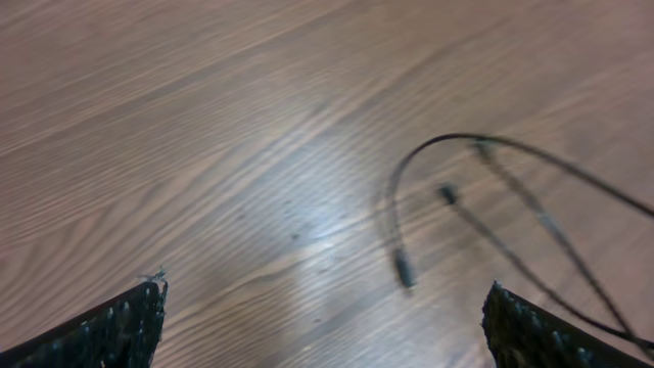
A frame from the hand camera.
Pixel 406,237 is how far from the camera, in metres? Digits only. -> 0.336
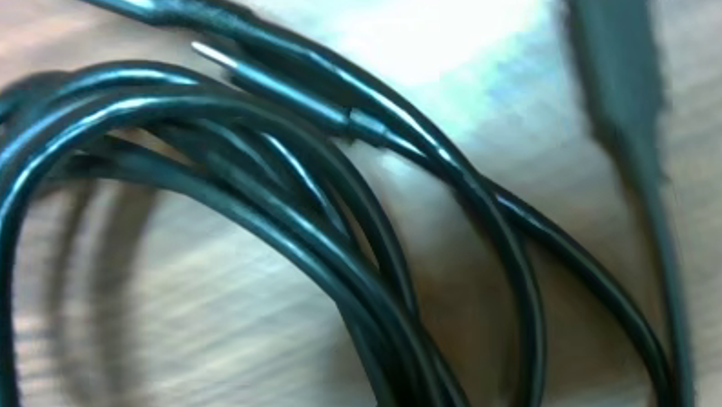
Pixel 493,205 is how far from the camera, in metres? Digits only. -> 0.102
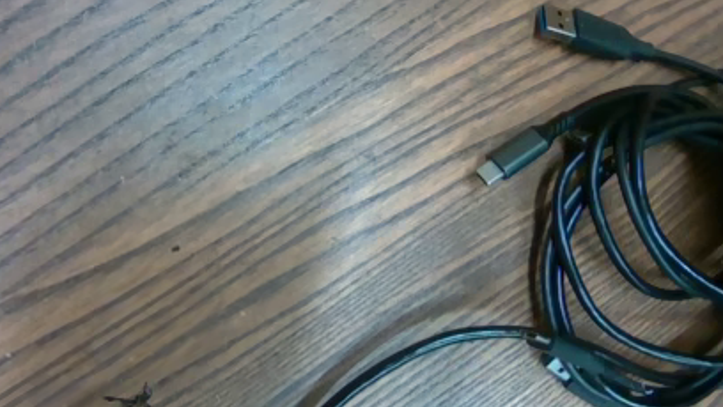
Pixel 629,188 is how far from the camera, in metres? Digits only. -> 0.198
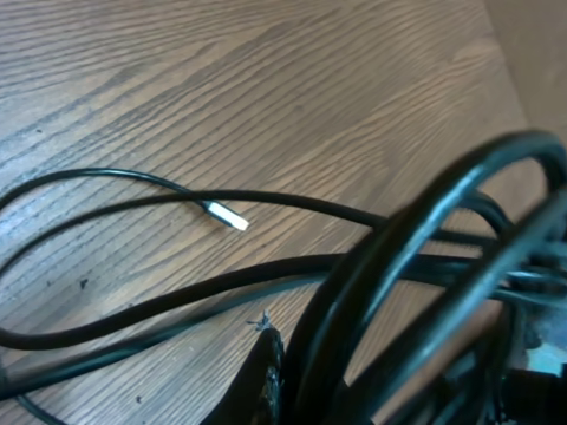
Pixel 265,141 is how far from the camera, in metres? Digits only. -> 0.335
